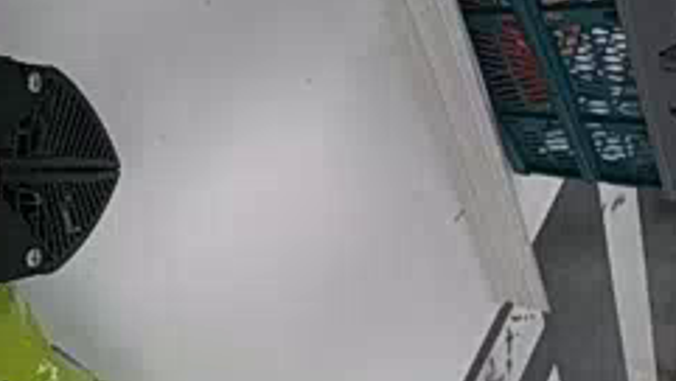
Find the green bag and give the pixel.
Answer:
(32, 379)

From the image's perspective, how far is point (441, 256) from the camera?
0.489m

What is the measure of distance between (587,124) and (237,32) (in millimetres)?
292

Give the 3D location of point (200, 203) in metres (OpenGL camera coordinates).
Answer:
(-0.067, -0.006, -0.291)

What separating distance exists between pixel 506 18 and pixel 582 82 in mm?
75

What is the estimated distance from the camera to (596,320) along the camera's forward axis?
144.01 inches

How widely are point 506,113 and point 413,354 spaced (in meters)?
0.203

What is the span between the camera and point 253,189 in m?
0.318

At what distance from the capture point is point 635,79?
1.282ft

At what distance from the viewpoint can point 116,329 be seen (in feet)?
0.870

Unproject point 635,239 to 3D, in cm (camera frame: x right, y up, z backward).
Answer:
(191.9, -31.4, -408.8)

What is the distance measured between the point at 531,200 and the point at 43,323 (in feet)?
1.612

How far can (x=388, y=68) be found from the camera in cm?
39.4

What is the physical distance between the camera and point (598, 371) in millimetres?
3848

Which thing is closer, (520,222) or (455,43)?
(455,43)

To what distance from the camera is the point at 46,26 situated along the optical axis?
0.220 meters

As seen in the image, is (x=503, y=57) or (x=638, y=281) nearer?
(x=503, y=57)

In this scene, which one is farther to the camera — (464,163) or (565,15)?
(464,163)
